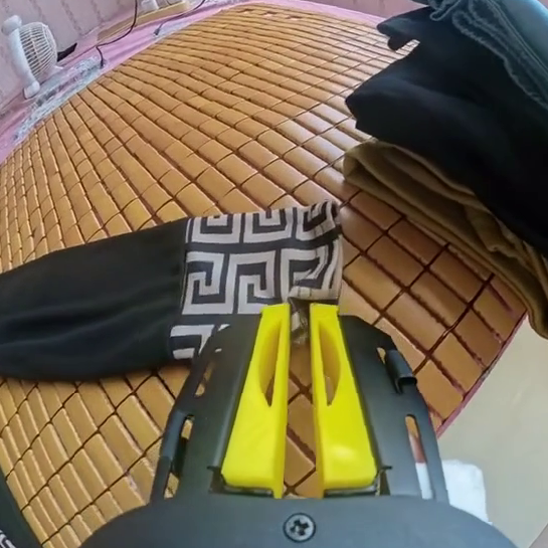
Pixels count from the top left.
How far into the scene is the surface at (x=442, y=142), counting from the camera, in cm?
12.2 centimeters

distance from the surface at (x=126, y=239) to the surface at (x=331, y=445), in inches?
7.8 inches

